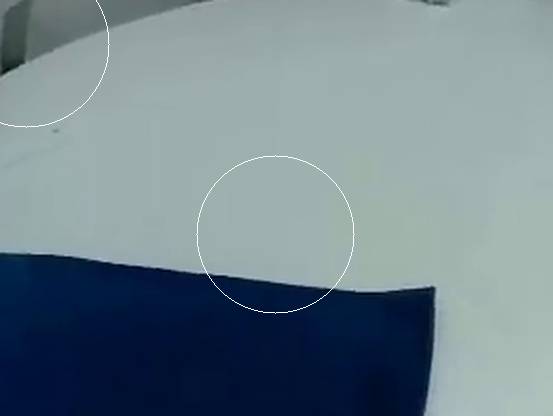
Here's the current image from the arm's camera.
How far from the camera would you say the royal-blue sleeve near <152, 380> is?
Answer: 5.5 inches.
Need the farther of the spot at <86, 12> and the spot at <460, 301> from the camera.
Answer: The spot at <86, 12>.
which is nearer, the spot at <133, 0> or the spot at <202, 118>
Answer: The spot at <202, 118>.
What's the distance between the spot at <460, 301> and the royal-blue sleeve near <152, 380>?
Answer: 5.1 inches.
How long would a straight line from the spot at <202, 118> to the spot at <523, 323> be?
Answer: 10.6 inches.
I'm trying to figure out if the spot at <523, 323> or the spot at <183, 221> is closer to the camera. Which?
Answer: The spot at <523, 323>.
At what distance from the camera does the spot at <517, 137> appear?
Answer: 9.5 inches.
